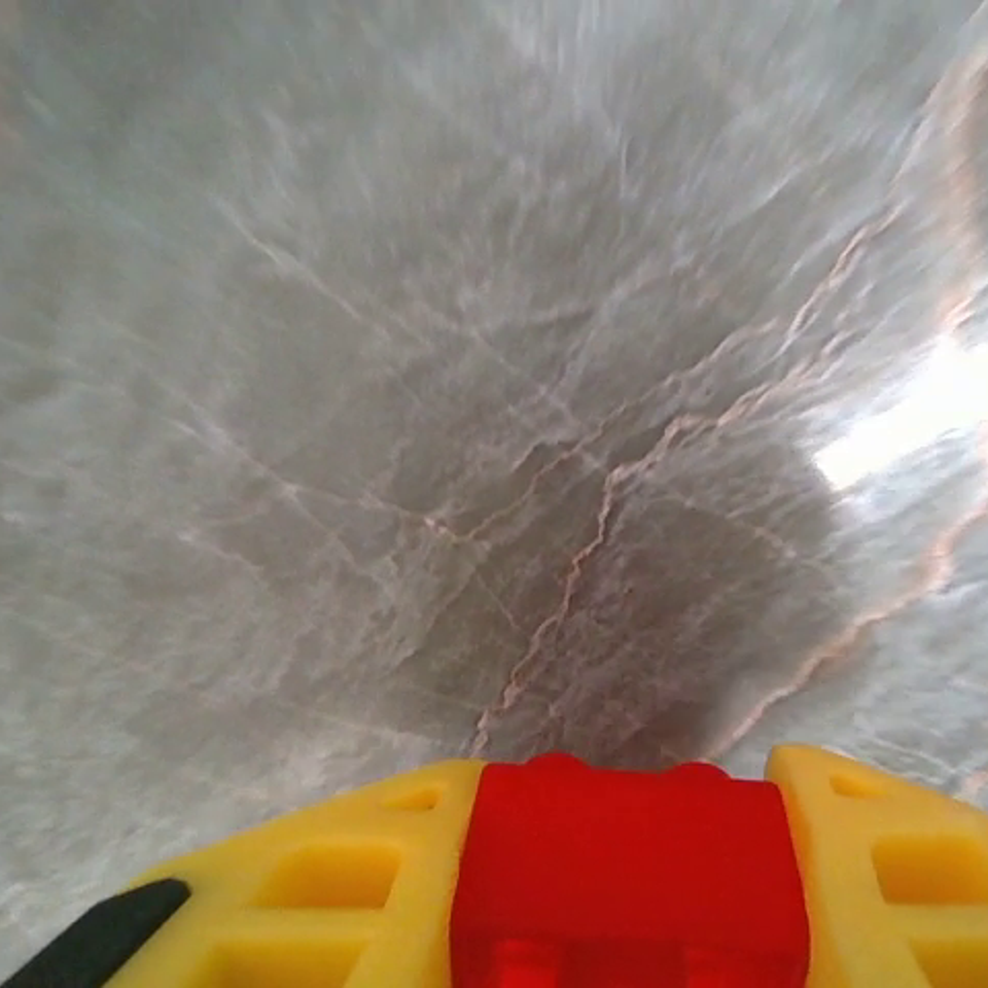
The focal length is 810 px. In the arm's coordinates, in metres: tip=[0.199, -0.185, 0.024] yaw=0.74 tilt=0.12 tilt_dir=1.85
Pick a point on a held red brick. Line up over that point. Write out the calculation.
Held red brick: at (634, 875)
Spot straight below the gripper: (618, 714)
Offset right in the picture: about 0.000 m
Offset up in the picture: about 0.015 m (as if seen from straight overhead; perspective puts the point's pixel below the landing spot)
Picture right, in the arm's axes = (cos(yaw), sin(yaw)) = (cos(0.74), sin(0.74)) = (0.738, 0.674)
Picture up, in the arm's axes = (-sin(yaw), cos(yaw)) = (-0.674, 0.738)
Move = offset right * picture right + offset up * picture up = 0.000 * (0.738, 0.674) + 0.015 * (-0.674, 0.738) = (-0.010, 0.011) m
New position = tip + move = (0.199, -0.185) + (-0.010, 0.011) = (0.189, -0.174) m
Distance to move = sqrt((-0.010)^2 + 0.011^2) = 0.015 m
Lined up to begin with (within 0.02 m)? 0.015 < 0.02, so yes
